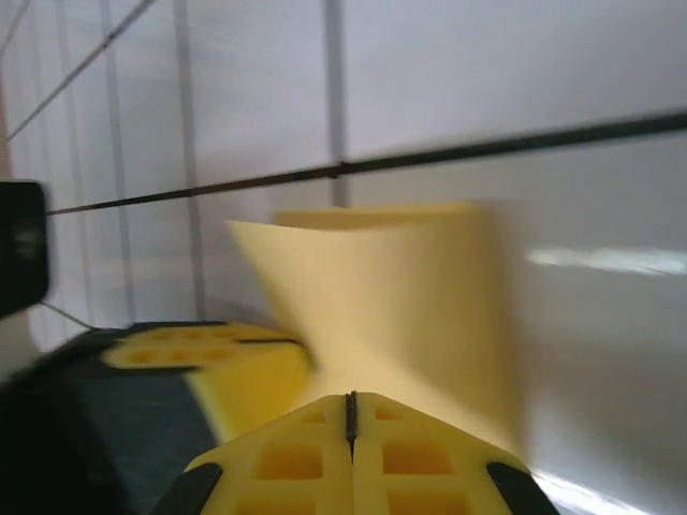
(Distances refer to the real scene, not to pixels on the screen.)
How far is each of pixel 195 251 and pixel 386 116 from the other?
12.6 centimetres

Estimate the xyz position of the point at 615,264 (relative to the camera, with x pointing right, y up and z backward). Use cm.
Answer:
(5.3, 0.0, -8.2)

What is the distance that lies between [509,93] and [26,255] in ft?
0.51

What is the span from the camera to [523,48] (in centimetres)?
9.0

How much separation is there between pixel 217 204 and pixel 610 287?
0.15m

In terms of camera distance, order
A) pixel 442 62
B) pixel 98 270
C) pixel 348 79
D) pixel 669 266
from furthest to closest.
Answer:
pixel 98 270
pixel 348 79
pixel 442 62
pixel 669 266

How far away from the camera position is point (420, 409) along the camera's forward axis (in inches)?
4.71

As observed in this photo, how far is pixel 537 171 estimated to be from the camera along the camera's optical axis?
0.09 meters

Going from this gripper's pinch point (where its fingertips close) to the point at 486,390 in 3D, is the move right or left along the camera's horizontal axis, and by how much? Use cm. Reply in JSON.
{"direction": "right", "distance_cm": 3.3}

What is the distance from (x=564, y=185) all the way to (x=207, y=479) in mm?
85

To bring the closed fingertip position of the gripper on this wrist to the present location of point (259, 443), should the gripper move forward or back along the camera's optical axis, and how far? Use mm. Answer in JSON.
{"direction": "back", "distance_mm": 23}

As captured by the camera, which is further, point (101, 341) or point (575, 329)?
point (101, 341)

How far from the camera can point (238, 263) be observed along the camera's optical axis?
180 millimetres

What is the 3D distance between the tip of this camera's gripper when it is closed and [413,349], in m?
0.03

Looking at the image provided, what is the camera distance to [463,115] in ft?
0.33

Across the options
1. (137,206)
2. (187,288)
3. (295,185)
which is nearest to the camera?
(295,185)

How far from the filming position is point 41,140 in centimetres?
41.7

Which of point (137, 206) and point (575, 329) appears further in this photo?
point (137, 206)

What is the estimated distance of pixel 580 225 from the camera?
8.6cm

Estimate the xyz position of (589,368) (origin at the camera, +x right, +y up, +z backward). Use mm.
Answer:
(51, -22, -88)

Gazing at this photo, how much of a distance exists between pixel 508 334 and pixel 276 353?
0.07 m

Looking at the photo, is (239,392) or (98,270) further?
(98,270)

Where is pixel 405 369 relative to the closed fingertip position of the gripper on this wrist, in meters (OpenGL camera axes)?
(0.016, 0.004, -0.028)

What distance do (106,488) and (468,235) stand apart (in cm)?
12.9

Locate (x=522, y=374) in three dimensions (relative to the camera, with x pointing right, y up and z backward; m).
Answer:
(0.042, -0.026, -0.098)

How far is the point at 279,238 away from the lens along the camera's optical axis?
156mm

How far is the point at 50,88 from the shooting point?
0.37 meters
